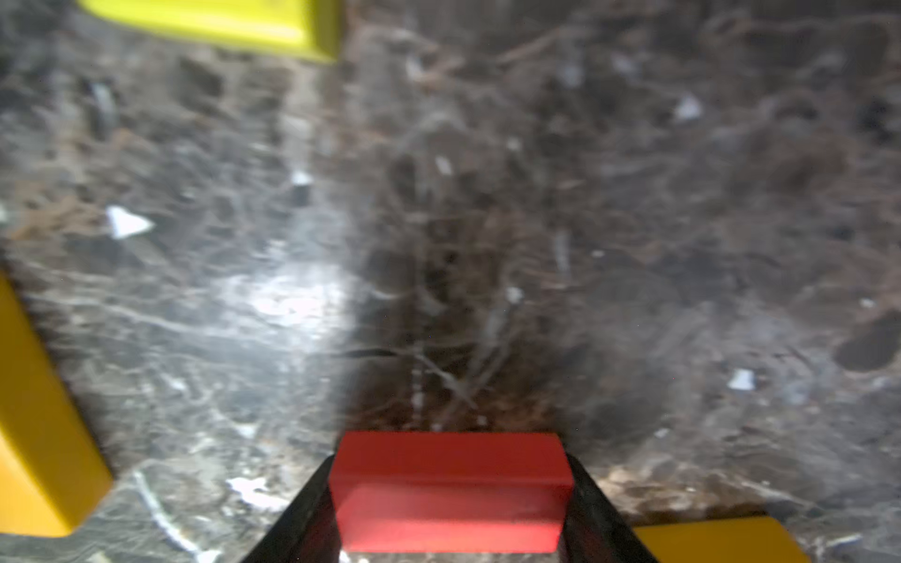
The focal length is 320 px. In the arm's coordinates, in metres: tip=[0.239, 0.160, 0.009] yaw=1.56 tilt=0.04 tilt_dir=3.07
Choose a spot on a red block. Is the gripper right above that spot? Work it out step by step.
Red block: at (427, 491)
Going straight down, the gripper lands at: (448, 467)
Error right in the image ≈ -0.005 m
Error up in the image ≈ 0.010 m, ignoring height (the point only appears below the landing spot because of the viewpoint)
Image right, in the arm's axes = (cos(yaw), sin(yaw)) = (cos(1.56), sin(1.56)) = (0.011, 1.000)
Image up, in the arm's axes = (-sin(yaw), cos(yaw)) = (-1.000, 0.011)
Move = error right × image right + error up × image up = -0.005 × (0.011, 1.000) + 0.010 × (-1.000, 0.011) = (-0.010, -0.005) m
Target = tip + move = (0.239, 0.160) + (-0.010, -0.005) = (0.229, 0.155) m
Length of the move = √((-0.010)² + (-0.005)²) = 0.011 m
Lined up (within 0.02 m)? 0.011 < 0.02, so yes
